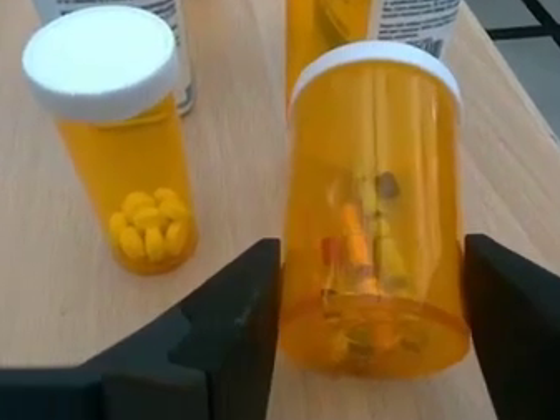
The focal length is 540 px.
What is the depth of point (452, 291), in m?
0.096
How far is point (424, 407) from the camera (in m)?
0.118
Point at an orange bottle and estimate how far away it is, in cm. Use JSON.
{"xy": [374, 205], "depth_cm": 9.8}
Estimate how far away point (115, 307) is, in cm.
12.7
